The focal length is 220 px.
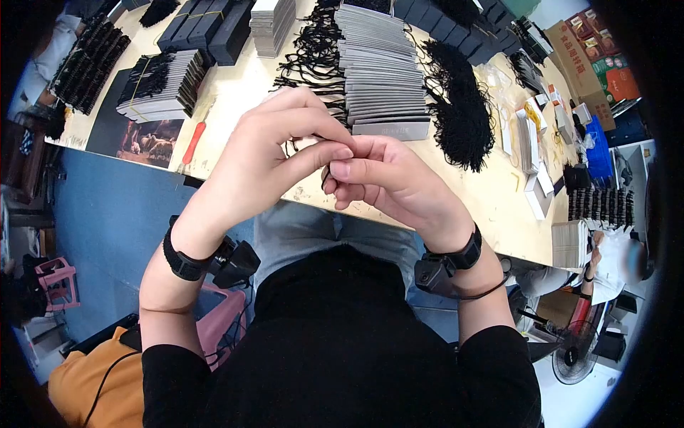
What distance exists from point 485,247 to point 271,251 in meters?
0.372

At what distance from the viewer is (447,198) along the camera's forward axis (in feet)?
0.563

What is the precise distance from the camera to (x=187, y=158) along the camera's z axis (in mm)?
265

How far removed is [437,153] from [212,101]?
1.200 feet

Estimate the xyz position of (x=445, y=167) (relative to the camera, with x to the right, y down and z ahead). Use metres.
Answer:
(0.192, -0.074, 0.316)

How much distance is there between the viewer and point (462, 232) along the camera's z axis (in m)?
0.193

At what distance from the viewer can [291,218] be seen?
42.9 cm

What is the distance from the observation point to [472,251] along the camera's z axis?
8.05 inches

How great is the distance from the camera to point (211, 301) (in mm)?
891

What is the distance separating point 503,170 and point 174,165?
23.50 inches

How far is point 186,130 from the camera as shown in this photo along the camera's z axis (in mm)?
265

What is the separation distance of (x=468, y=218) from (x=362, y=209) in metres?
0.141

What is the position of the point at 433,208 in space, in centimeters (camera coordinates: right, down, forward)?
(9.0, -0.4, 17.2)

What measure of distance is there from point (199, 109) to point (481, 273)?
1.544 ft

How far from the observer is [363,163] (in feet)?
0.528

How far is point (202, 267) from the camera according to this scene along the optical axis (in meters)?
0.181

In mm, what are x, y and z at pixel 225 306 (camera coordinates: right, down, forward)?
(-417, 382, 767)
